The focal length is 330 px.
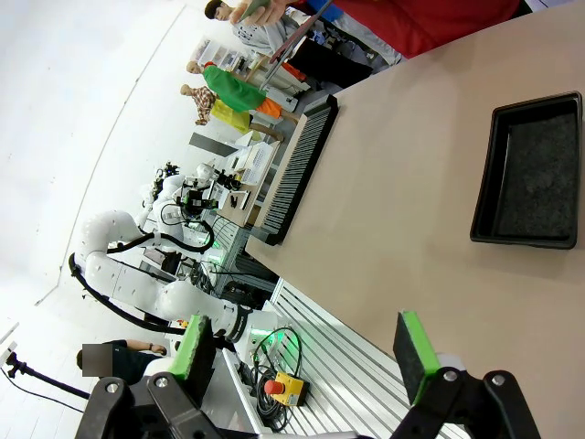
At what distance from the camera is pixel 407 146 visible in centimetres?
57.9

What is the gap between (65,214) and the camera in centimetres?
424.4

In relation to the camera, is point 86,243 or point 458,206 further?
point 86,243

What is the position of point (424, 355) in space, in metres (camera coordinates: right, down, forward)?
(0.045, 0.044, 0.102)

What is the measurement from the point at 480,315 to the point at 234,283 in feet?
6.75

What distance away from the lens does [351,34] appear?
8.299ft

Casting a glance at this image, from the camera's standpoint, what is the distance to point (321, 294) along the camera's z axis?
0.65m

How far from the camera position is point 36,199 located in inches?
156.97

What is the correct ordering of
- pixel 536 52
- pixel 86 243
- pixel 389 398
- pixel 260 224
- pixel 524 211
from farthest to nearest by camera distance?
pixel 260 224 → pixel 86 243 → pixel 389 398 → pixel 536 52 → pixel 524 211

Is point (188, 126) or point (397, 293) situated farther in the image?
point (188, 126)

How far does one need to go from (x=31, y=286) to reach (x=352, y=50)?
5.71 meters

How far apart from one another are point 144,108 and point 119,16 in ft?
5.26

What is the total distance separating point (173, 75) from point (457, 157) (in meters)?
4.87

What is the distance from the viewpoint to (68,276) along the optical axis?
4.46 metres

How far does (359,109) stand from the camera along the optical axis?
2.692ft

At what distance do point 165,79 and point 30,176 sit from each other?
260.2 centimetres

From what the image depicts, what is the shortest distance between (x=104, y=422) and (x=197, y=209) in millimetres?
1131

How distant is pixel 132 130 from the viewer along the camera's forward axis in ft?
14.24

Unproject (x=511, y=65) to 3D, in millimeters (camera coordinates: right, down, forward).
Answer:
(336, -248, 387)

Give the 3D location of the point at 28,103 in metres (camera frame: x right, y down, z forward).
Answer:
(-4.012, -1.849, 3.566)

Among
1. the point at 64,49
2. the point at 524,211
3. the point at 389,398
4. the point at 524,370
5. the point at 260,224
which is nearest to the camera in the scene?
the point at 524,370

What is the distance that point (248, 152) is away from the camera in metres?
2.57
